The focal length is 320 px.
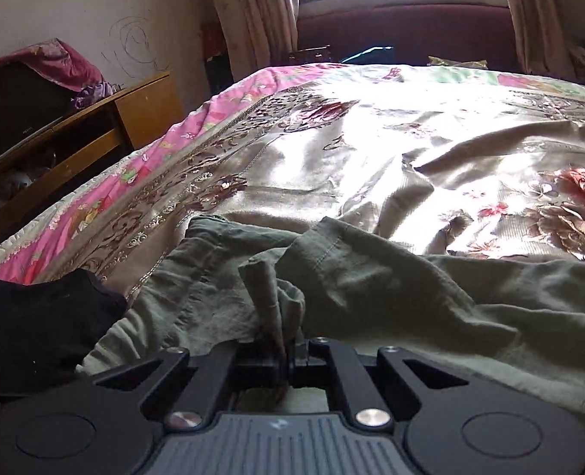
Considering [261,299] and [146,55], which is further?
[146,55]

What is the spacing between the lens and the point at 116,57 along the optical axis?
4.732 feet

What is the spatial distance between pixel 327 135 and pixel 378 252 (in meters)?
0.325

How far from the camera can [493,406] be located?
0.172 ft

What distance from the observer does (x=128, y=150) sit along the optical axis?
1110 mm

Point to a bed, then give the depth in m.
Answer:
[325, 141], 0.442 m

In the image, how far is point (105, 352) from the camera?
14.8cm

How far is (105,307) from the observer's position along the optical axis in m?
0.232

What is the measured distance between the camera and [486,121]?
0.423 meters

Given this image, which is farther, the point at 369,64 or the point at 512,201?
the point at 369,64

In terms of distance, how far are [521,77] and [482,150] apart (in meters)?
0.642

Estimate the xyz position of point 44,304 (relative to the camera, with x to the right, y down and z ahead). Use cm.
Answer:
(-21.9, 5.7, 21.6)

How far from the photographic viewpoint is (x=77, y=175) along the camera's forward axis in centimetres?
92.5

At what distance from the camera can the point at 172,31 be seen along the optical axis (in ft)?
5.767

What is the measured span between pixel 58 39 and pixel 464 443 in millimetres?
1790

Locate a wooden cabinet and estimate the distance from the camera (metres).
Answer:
[80,132], 0.974 metres

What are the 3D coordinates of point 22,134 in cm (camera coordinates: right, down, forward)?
(-112.1, -45.0, 93.3)

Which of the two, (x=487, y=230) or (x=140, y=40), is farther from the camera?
(x=140, y=40)

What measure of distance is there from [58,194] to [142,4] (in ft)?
4.931
